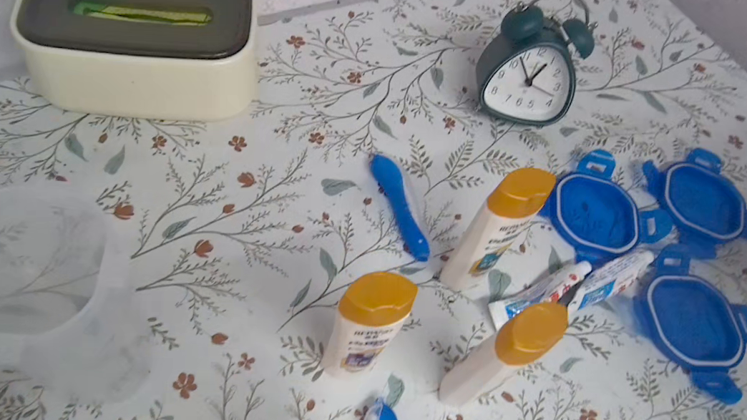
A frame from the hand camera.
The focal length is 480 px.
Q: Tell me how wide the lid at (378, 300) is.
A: I'd estimate 36 mm.
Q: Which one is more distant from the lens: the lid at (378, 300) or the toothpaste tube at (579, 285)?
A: Farther: the toothpaste tube
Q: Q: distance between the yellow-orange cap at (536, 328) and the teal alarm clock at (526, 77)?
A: Around 284 mm, point to point.
